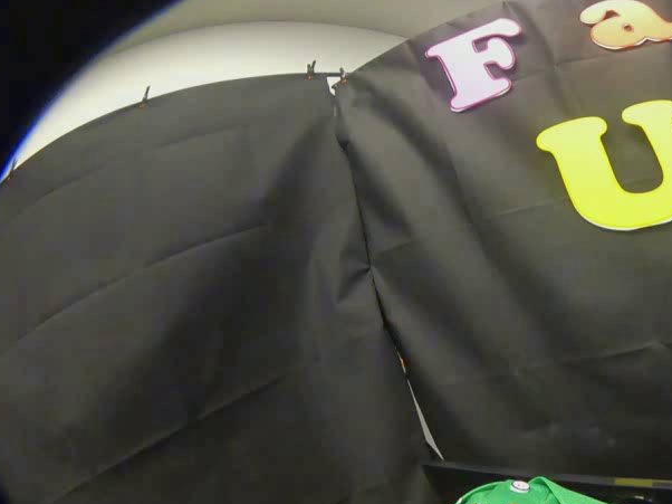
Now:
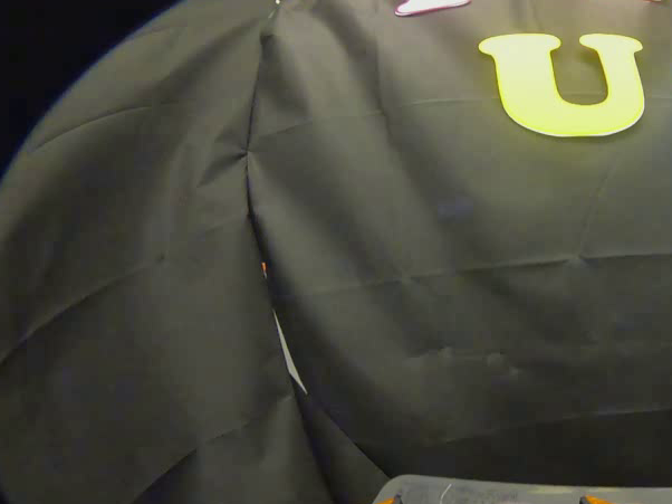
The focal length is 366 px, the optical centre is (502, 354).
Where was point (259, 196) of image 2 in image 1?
[389, 306]
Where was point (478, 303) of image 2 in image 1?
[580, 387]
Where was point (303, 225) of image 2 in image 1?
[428, 330]
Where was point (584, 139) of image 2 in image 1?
[652, 228]
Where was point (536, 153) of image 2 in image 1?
[612, 249]
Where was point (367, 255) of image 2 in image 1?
[485, 352]
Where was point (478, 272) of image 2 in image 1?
[577, 361]
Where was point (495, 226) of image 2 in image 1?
[586, 321]
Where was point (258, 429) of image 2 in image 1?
[402, 486]
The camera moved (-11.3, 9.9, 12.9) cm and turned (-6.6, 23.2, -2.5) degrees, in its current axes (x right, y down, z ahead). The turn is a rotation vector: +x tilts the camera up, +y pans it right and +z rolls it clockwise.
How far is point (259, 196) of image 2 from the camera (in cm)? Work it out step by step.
Same point in image 1: (389, 306)
Lens distortion: too large to triangulate
Estimated depth ≈ 48.9 cm
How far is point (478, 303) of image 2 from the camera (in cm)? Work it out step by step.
Same point in image 1: (580, 387)
Lens distortion: too large to triangulate
Estimated depth ≈ 67.6 cm
